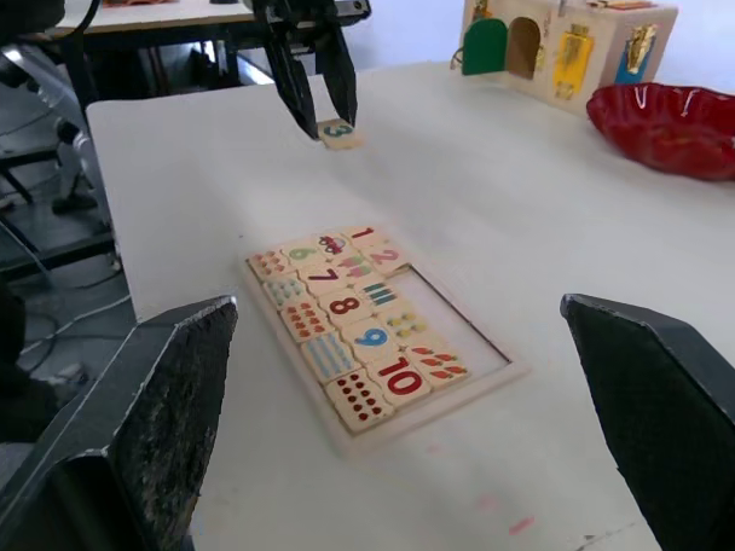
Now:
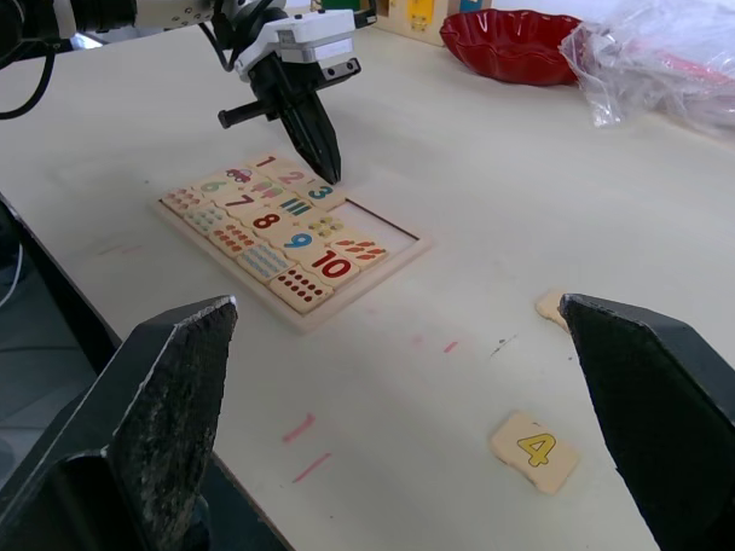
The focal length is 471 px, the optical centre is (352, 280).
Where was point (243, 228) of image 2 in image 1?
[318, 310]
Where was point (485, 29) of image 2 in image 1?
[642, 106]
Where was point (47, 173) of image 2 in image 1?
[157, 212]
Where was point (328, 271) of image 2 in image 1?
[394, 384]
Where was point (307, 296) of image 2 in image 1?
[363, 413]
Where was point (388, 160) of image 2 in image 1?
[497, 251]
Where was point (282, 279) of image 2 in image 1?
[341, 384]
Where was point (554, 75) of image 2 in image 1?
[723, 169]
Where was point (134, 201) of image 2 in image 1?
[223, 256]
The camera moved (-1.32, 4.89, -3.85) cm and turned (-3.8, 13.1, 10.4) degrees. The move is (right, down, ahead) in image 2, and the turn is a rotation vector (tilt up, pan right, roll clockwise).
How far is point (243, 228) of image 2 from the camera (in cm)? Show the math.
Same point in image 1: (318, 310)
Lens distortion: small
Corrected for the turn = (318, 310) rotated by (3.8, -13.1, -10.4) degrees = (210, 295)
Parallax in y = 295 - 228 = 67 px
Pixels from centre = 295 - 280 = 15 px
Depth = (focal length × move down - pixels from centre × move ahead) / parallax = (471 × 4.89 - 15 × (-3.85)) / 67 = (2303.19 - (-57.75)) / 67 = 2360.94 / 67 = 35.2 cm
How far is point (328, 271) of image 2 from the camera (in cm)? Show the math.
Same point in image 1: (394, 384)
Lens distortion: small
Corrected for the turn = (394, 384) rotated by (3.8, -13.1, -10.4) degrees = (302, 352)
Parallax in y = 352 - 271 = 81 px
Pixels from centre = 352 - 280 = 72 px
Depth = (focal length × move down - pixels from centre × move ahead) / parallax = (471 × 4.89 - 72 × (-3.85)) / 81 = (2303.19 - (-277.2)) / 81 = 2580.39 / 81 = 31.9 cm
